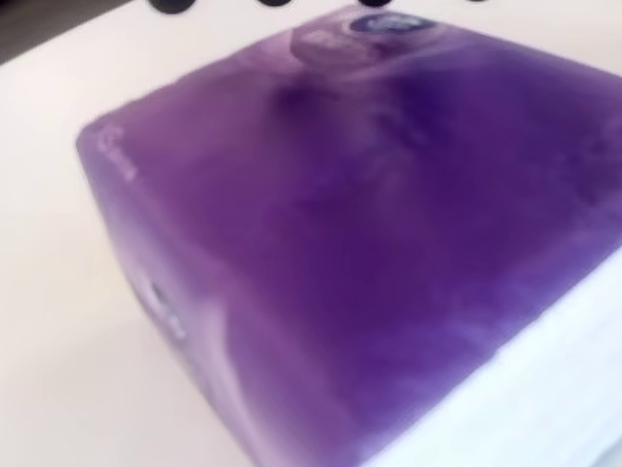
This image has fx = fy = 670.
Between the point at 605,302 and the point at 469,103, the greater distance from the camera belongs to the point at 469,103.
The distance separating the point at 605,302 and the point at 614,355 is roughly two centimetres.
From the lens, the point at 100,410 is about eighteen centimetres away.
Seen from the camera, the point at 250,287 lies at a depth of ten centimetres.
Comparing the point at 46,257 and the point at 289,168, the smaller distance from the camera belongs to the point at 289,168.
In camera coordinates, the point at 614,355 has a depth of ten centimetres.
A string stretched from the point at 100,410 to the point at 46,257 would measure nine centimetres.
